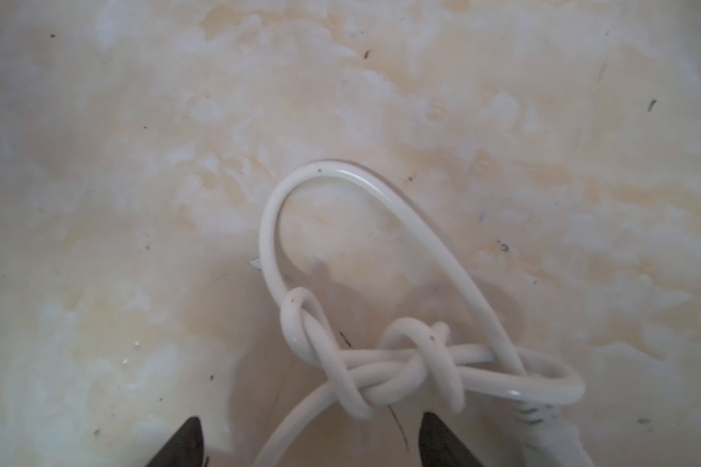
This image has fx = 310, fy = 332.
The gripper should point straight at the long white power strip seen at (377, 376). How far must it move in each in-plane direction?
0.9in to the right; 0.7in up
